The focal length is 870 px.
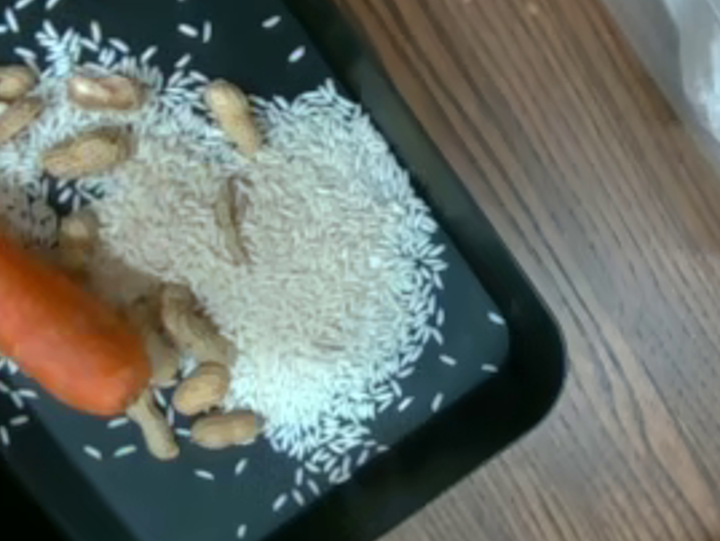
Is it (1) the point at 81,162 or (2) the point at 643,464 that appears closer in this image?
(1) the point at 81,162

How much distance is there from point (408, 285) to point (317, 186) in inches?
1.76

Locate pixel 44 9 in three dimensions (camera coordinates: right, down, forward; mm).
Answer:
(-99, -82, 286)

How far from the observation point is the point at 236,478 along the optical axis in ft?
0.990

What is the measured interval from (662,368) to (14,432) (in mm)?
224

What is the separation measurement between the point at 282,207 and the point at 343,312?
1.57 inches

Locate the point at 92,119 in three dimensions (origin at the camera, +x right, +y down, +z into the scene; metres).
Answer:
(-0.085, -0.048, 0.287)

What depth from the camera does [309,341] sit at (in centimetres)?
29.2

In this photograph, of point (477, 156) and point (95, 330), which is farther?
point (477, 156)

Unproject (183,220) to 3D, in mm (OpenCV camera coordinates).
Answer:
(-56, -16, 288)

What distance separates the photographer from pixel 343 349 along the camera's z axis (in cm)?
29.5

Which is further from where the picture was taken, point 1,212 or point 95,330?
point 1,212

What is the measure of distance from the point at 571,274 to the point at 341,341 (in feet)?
0.272

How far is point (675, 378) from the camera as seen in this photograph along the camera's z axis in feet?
0.992

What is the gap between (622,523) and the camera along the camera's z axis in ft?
1.008

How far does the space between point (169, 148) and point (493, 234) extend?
0.354 ft

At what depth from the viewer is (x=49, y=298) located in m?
0.267

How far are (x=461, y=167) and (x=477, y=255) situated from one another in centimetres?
3.1

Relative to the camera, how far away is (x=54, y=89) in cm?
28.7

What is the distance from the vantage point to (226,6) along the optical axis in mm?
286

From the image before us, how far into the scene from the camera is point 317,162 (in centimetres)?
29.0
